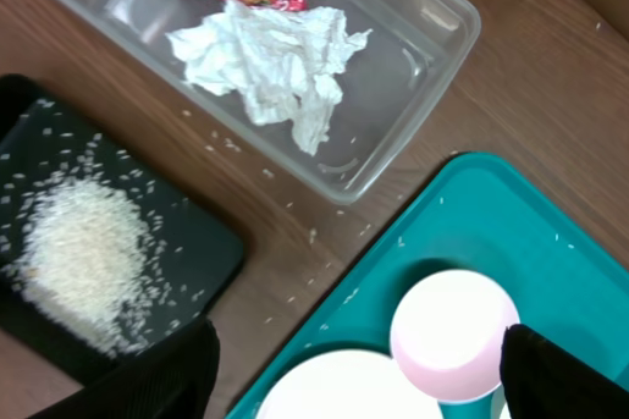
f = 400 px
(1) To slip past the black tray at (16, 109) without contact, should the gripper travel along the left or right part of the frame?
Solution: right
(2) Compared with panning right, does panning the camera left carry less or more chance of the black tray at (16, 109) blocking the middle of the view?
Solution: more
